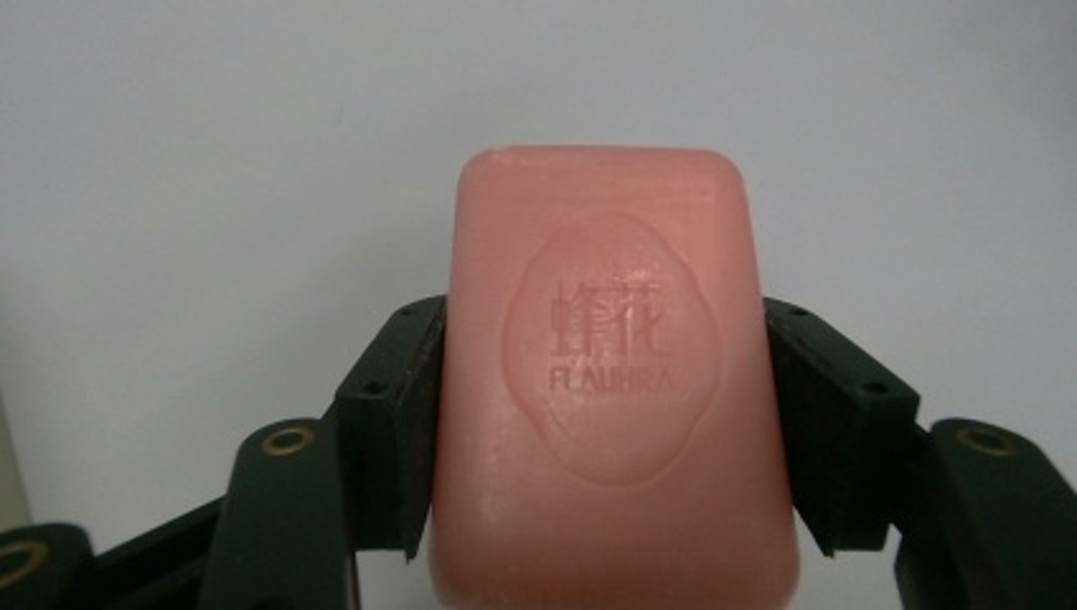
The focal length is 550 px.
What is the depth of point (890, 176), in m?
0.185
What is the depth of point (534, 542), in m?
0.071
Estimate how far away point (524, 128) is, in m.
0.188
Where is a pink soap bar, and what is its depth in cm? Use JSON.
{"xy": [610, 489], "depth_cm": 7.3}
